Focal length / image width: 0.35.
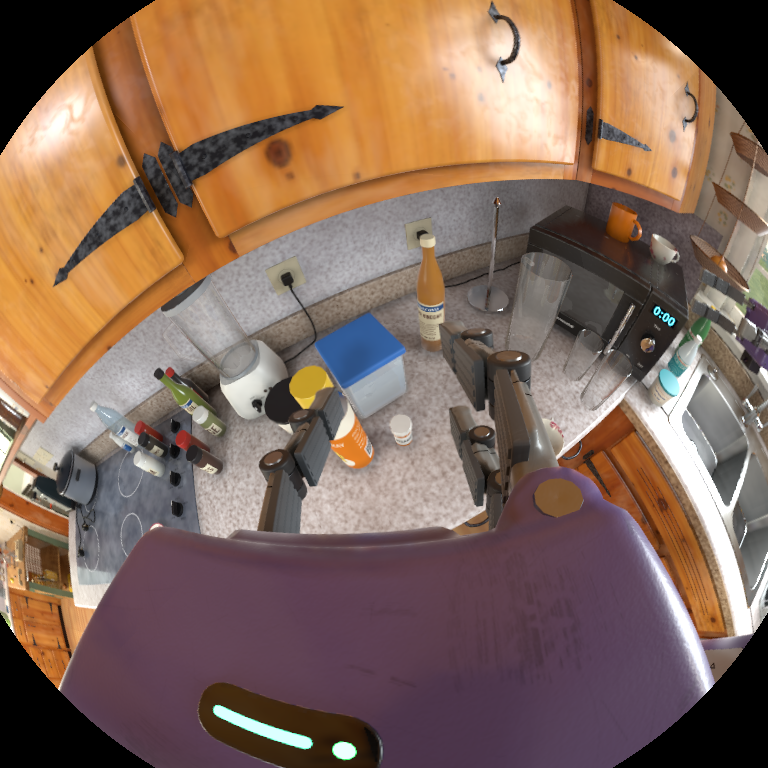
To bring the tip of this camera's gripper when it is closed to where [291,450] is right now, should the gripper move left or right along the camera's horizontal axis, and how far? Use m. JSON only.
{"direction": "left", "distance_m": 0.045}

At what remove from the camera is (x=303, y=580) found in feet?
0.083

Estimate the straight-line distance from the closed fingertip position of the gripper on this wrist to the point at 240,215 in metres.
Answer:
0.251

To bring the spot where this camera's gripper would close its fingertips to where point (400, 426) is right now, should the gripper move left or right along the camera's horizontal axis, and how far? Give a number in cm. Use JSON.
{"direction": "right", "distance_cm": 2.6}

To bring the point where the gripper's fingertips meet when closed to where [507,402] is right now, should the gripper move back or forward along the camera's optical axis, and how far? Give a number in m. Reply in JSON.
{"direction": "back", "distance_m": 0.088}

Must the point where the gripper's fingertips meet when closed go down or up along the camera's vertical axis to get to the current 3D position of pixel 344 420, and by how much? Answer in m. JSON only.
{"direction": "down", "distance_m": 0.039}

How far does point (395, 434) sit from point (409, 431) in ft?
0.087

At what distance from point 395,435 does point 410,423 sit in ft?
0.119

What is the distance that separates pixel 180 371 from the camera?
2.119ft

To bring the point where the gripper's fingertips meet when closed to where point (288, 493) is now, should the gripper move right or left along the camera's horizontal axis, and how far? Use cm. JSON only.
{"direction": "left", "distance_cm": 4.0}

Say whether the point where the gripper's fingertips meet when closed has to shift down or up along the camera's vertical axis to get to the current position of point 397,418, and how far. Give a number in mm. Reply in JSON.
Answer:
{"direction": "down", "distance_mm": 52}

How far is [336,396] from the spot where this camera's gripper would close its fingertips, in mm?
36

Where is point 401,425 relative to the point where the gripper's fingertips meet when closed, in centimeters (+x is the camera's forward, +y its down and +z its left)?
(34.4, 6.4, -2.8)

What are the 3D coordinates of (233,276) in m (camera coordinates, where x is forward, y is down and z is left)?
(0.543, -0.259, 0.362)

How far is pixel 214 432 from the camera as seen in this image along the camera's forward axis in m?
0.597

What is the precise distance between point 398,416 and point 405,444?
70 mm

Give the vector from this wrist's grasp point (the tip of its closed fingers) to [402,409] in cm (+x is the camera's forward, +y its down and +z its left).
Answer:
(44.4, 4.4, -3.6)

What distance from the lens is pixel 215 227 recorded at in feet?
0.688

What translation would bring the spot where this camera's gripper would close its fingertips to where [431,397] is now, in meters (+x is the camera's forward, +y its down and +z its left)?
(0.449, 0.018, -0.102)

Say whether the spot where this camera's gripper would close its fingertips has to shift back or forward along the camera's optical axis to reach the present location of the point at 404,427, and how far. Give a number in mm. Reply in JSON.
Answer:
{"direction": "forward", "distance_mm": 340}
